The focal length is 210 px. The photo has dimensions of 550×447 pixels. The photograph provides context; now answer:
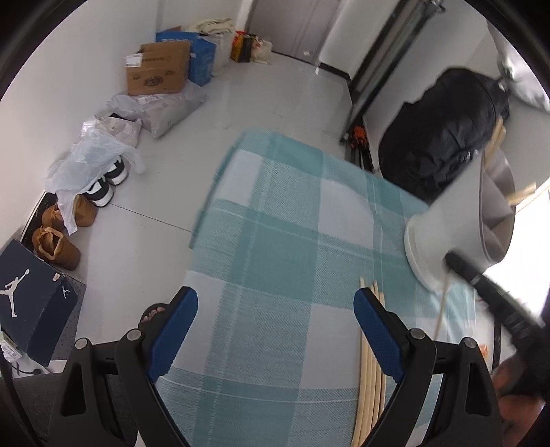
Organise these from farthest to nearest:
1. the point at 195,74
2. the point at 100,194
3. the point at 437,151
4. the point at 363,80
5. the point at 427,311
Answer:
the point at 363,80
the point at 195,74
the point at 100,194
the point at 437,151
the point at 427,311

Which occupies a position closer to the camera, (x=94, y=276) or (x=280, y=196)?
(x=280, y=196)

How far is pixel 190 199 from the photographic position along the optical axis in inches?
25.72

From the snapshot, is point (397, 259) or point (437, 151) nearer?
point (397, 259)

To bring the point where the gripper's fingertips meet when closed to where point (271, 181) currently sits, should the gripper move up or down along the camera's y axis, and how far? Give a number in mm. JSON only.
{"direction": "up", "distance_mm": 91}

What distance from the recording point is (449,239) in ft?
0.538

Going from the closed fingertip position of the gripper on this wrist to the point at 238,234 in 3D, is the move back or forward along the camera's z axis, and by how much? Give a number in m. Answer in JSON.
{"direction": "forward", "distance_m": 0.048}

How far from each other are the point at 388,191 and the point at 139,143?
888mm

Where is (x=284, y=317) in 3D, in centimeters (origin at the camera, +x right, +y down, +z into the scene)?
(0.8, 6.5, 15.9)

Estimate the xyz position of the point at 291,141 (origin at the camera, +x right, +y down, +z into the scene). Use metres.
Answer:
(0.022, -0.123, 0.259)

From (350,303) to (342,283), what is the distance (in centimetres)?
2.1

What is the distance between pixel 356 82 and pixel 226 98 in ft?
4.655

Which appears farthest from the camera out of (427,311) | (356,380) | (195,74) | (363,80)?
(363,80)

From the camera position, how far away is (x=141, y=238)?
549 millimetres

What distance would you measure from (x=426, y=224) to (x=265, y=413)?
0.251 meters

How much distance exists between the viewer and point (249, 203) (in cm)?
19.6

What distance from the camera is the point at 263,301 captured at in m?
0.160

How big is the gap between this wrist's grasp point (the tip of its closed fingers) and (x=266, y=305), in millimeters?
36

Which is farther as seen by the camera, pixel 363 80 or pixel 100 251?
pixel 363 80

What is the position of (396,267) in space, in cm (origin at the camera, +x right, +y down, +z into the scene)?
(14.2, 3.8, 21.6)

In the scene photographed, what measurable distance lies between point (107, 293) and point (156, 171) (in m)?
0.448

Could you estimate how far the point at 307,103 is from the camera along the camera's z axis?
116.5cm

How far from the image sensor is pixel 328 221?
8.49 inches

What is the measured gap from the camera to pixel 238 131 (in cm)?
86.0

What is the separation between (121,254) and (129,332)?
0.594 metres

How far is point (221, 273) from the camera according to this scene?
160 millimetres

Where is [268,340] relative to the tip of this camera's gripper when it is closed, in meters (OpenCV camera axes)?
(-0.004, 0.045, 0.016)
